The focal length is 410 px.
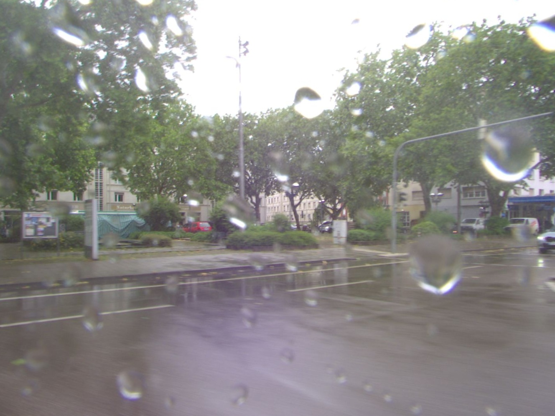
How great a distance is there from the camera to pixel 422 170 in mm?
43210

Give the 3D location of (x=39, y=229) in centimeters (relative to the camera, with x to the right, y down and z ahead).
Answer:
(-1013, 90, 1686)

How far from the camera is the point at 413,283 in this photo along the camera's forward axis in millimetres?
11188

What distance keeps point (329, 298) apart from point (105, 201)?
215ft

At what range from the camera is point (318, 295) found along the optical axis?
363 inches

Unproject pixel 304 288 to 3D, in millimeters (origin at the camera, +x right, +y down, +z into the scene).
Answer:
(678, 1980, 10497)

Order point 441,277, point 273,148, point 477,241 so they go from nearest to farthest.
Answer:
1. point 441,277
2. point 477,241
3. point 273,148

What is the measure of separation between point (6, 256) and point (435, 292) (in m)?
17.6

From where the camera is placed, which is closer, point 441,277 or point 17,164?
point 441,277

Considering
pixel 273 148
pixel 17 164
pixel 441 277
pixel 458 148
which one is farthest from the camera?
pixel 273 148

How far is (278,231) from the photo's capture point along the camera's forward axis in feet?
80.5

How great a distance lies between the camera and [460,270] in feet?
46.0

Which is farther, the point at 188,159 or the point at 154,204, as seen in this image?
the point at 188,159

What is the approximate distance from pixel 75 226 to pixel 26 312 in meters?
17.6

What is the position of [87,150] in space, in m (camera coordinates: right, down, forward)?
(-21.71, -6.38, 46.02)

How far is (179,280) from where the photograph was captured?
44.5ft

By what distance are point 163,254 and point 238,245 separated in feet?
14.6

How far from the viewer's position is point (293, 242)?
903 inches

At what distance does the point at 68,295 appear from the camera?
9.32 m

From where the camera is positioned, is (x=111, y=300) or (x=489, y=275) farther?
(x=489, y=275)

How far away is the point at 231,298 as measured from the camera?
28.6m

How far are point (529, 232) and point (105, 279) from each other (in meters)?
45.6

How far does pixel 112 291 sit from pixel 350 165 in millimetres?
48842
